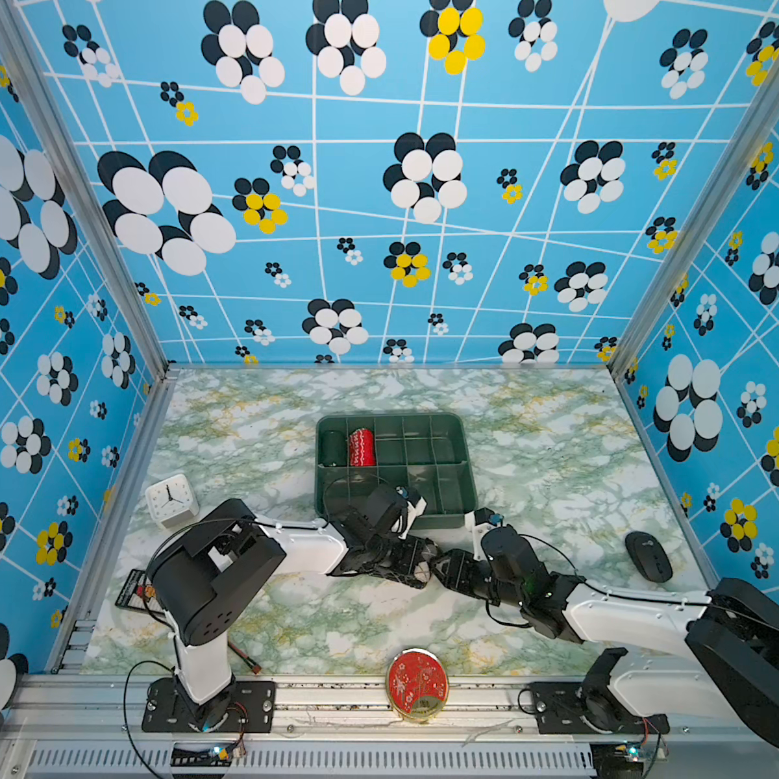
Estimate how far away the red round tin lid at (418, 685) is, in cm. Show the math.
Real span ≈ 9.7 cm
Endpoints: (387, 685), (450, 685)
Span in the image = 450 - 387 = 63 px
Focal length ≈ 480 px
Distance from the camera = focal length * real span / span in the image = 480 * 9.7 / 63 = 73.9 cm
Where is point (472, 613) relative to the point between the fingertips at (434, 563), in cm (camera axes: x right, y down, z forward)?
6.4, 8.0, -2.8
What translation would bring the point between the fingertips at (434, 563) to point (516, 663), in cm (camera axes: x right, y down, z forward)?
12.3, 13.9, -8.2
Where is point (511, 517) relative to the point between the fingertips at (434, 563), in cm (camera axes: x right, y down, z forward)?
17.1, -6.5, 9.2
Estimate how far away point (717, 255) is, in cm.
92.2
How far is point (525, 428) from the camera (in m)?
1.10
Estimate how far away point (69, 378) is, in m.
0.91
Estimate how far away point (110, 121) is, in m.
0.82
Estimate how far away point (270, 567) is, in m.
0.49
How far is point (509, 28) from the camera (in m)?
0.73
